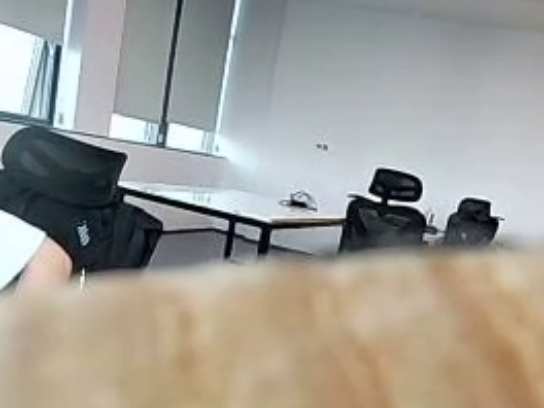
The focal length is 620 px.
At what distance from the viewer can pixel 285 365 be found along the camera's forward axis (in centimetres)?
5.3

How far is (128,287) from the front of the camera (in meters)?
0.061

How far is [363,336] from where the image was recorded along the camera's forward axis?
54 mm

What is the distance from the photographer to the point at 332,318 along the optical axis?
2.20 inches

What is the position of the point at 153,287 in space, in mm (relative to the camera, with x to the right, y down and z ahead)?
(-11, 8, 60)

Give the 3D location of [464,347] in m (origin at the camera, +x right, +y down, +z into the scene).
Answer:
(0.017, 0.013, 0.053)

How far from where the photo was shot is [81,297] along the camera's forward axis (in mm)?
61

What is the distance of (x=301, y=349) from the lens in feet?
0.177

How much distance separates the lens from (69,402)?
0.178 feet

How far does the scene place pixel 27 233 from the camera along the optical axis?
1.163 meters

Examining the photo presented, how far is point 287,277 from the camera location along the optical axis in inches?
2.33
